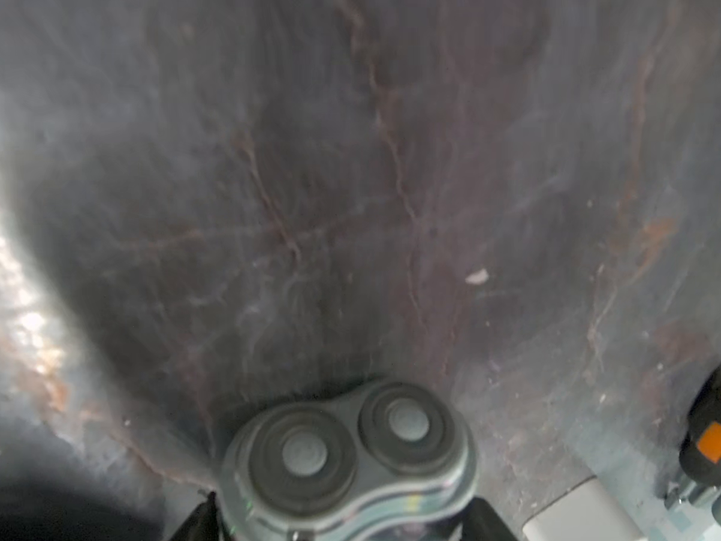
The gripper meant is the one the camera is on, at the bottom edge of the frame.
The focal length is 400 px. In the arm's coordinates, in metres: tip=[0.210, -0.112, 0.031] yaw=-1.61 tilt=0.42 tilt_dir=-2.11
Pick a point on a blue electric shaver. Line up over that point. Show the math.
Blue electric shaver: at (347, 449)
Where the gripper would land: (336, 526)
Error right in the picture ~ 0.002 m
Error up in the picture ~ 0.028 m
Picture right, in the arm's axes = (cos(yaw), sin(yaw)) = (cos(-1.61), sin(-1.61)) = (-0.039, -0.999)
Picture up, in the arm's axes = (-sin(yaw), cos(yaw)) = (0.999, -0.039)
Move = error right * picture right + error up * picture up = 0.002 * (-0.039, -0.999) + 0.028 * (0.999, -0.039) = (0.028, -0.003) m
Goal = tip + move = (0.210, -0.112) + (0.028, -0.003) = (0.238, -0.115) m
Distance to move = sqrt(0.028**2 + (-0.003)**2) = 0.028 m
Lined up to begin with (within 0.02 m)? 0.028 >= 0.02, so no
